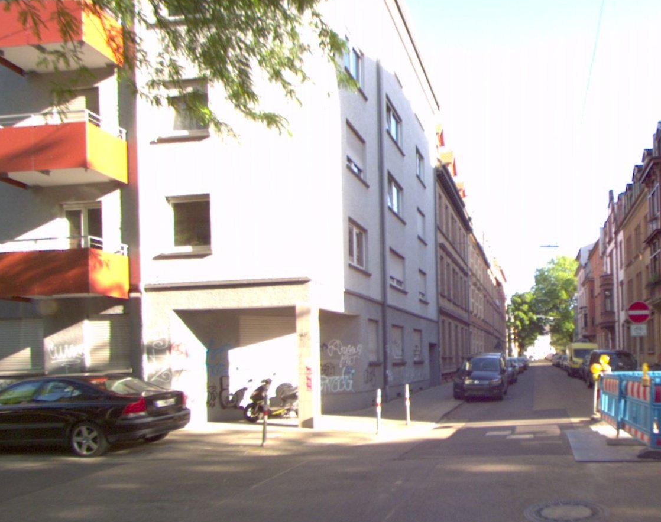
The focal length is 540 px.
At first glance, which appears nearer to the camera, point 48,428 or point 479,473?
point 479,473

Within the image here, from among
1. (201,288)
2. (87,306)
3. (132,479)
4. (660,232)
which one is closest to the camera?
(132,479)

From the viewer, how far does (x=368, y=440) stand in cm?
1130

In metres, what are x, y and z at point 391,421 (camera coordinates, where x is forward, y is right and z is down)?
(13.82, 1.60, 4.19)

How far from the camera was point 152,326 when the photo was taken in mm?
14212

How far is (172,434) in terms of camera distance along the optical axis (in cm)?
1082

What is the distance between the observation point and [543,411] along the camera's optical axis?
643 inches

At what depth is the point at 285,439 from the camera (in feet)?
38.7

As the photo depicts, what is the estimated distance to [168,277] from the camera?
14.2 m

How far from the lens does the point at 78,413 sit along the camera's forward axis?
10343mm

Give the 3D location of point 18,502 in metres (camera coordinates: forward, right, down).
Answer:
(8.13, -4.04, 3.30)

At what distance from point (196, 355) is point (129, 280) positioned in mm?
2333

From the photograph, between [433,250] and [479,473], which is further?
[433,250]

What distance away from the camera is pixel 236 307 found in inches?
532

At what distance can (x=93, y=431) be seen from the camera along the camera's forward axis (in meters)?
10.1

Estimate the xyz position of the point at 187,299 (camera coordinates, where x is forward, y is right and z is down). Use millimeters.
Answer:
(13982, -3136, 994)

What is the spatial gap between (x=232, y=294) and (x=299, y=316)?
2.32 metres

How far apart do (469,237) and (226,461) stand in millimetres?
33545

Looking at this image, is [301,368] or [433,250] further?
[433,250]

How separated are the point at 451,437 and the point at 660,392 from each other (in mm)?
4505

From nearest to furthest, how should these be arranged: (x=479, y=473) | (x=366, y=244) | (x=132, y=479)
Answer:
(x=479, y=473) → (x=132, y=479) → (x=366, y=244)

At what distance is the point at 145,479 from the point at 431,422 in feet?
23.3

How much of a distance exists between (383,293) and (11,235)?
9.59 meters
